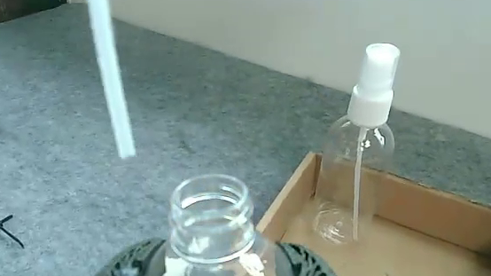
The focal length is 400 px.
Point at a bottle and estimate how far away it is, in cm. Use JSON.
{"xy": [359, 148], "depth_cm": 23.9}
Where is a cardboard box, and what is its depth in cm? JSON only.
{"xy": [425, 275], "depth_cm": 27.2}
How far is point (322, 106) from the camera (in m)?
0.44
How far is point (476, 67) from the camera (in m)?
0.38
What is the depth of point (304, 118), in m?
0.42
